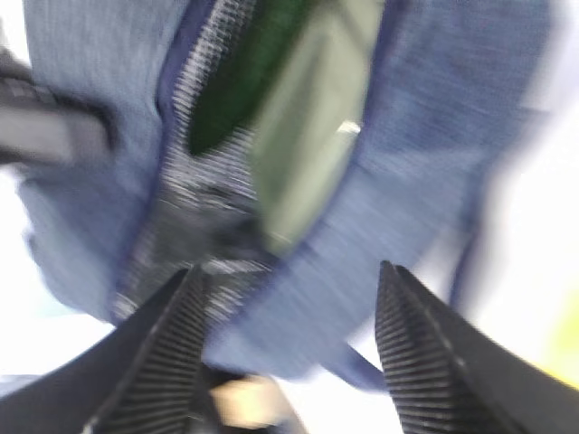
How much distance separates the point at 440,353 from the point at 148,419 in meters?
0.05

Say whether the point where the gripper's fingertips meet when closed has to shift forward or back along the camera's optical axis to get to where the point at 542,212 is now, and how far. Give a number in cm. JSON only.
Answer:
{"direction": "forward", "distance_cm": 7.2}

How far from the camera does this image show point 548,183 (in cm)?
19.0

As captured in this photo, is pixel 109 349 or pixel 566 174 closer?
pixel 109 349

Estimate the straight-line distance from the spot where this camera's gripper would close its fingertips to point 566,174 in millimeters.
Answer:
135

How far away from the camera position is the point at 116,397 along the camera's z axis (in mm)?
64

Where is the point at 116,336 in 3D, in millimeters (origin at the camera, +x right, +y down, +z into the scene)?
(-32, 25, 83)

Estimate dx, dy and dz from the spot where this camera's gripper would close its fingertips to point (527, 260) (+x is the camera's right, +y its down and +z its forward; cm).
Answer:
(10.7, 0.2, 7.9)

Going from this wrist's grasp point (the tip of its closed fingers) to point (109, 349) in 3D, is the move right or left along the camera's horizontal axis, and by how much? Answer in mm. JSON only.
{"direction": "left", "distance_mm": 31}

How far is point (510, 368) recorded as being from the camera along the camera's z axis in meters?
0.07

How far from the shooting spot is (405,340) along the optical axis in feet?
0.31

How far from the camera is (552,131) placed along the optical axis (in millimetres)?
183

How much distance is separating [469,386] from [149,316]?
60 mm

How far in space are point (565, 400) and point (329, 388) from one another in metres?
0.32

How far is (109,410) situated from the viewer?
0.06 meters

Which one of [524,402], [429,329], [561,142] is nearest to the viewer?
[524,402]

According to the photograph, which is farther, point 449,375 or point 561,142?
point 561,142

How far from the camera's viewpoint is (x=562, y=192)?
185mm

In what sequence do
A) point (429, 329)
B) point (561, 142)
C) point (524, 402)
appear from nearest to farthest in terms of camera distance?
point (524, 402) → point (429, 329) → point (561, 142)

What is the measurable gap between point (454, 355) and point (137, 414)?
53 millimetres

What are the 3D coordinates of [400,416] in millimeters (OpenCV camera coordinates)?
(25, 49, 102)

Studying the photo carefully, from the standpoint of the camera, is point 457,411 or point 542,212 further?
point 542,212

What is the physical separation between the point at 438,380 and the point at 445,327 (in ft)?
0.04

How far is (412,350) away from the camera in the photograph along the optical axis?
0.300 ft

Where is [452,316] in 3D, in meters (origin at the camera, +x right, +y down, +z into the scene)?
(0.032, 0.023, 0.090)

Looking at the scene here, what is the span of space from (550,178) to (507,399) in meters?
0.15

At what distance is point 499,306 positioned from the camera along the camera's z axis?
0.702 ft
